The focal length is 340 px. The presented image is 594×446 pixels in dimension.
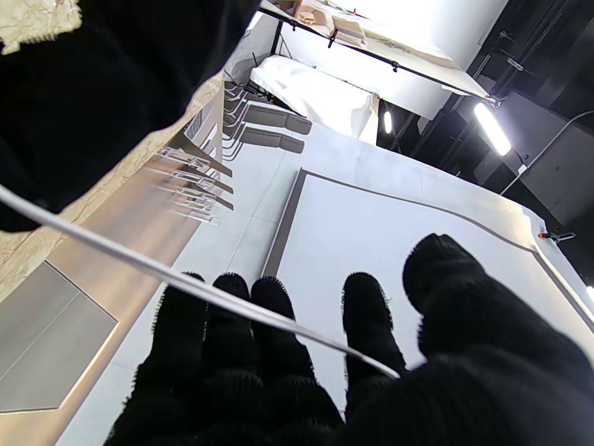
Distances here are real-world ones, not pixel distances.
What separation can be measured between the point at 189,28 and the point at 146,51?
0.011 metres

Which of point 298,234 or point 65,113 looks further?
point 298,234

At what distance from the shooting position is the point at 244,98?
44.21 inches

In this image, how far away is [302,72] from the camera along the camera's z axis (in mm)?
4138

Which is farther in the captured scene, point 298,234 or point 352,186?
point 352,186

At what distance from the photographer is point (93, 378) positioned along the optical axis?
405 millimetres

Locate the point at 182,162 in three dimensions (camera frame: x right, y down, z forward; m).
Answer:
(-0.281, -0.149, 0.827)

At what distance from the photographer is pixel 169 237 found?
614mm

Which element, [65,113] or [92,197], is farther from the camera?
[92,197]

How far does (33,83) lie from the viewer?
0.062m

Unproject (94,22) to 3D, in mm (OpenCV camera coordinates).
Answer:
(-41, -41, 67)

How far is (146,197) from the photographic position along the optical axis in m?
0.666

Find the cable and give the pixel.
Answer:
(101,244)

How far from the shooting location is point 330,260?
29.13 inches

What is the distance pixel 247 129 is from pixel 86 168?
1.064m

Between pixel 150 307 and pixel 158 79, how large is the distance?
0.495 m

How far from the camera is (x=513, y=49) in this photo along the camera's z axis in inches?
160.15

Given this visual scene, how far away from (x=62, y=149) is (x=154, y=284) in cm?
51.1
